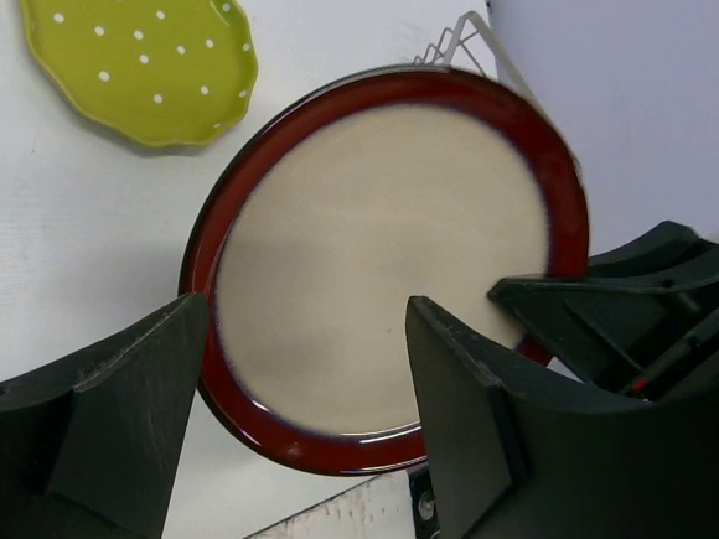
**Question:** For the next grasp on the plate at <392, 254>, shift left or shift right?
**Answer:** Right.

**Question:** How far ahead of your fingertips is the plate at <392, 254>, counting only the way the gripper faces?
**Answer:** 63 millimeters.

